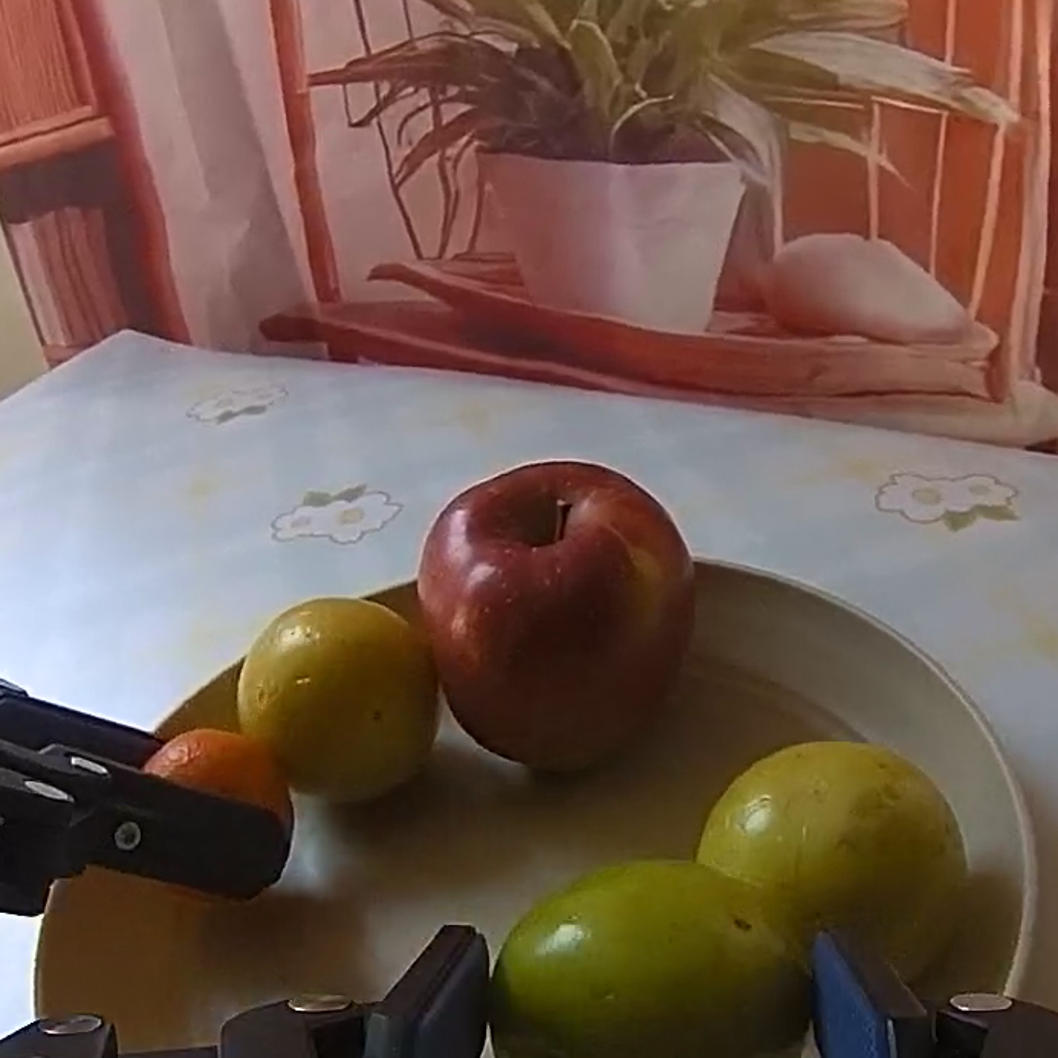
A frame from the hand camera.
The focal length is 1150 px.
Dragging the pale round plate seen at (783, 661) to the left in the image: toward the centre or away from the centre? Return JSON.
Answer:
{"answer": "toward the centre"}
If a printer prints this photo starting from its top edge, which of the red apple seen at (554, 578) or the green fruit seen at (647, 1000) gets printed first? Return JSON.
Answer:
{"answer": "the red apple"}
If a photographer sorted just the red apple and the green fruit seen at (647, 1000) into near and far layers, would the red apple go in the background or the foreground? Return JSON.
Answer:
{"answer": "the background"}
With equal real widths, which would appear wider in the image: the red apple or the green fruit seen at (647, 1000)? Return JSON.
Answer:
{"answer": "the green fruit"}
